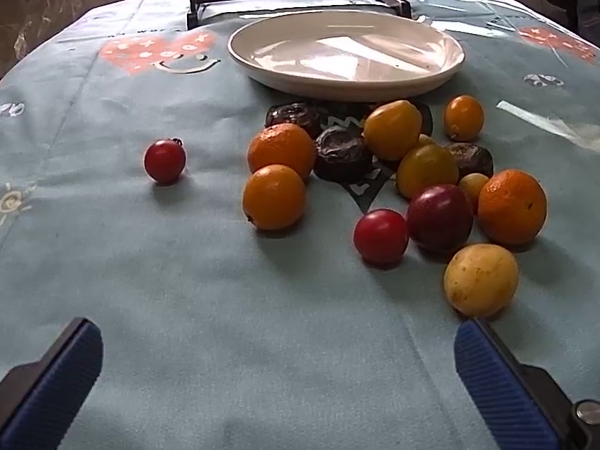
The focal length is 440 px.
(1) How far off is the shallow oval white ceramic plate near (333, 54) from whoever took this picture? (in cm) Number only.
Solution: 48.7
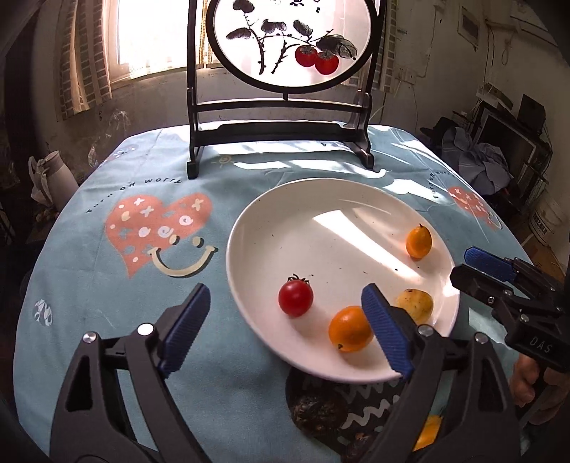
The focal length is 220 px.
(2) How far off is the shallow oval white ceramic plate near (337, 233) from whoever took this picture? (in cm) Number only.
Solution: 26.4
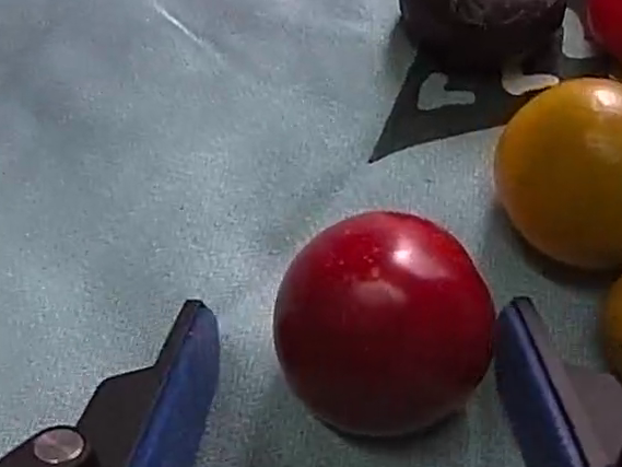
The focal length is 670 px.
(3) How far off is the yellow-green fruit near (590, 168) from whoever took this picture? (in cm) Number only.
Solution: 11.8
